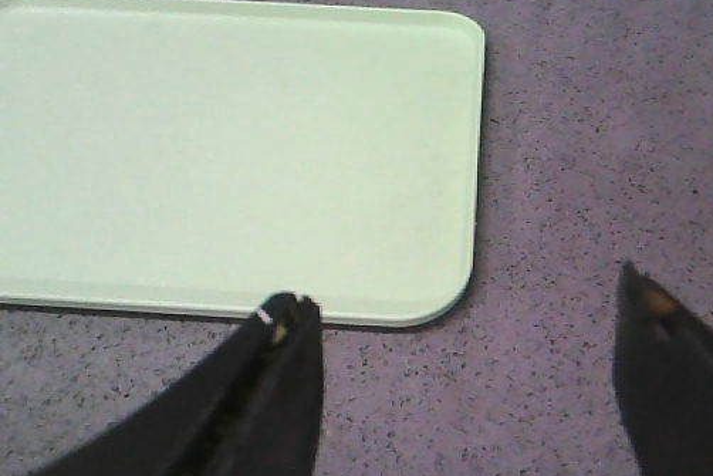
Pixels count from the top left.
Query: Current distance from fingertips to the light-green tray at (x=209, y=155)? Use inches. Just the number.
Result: 12.8
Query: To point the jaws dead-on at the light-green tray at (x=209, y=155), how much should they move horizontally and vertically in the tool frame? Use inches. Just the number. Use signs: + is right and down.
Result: [-5.7, 3.1]
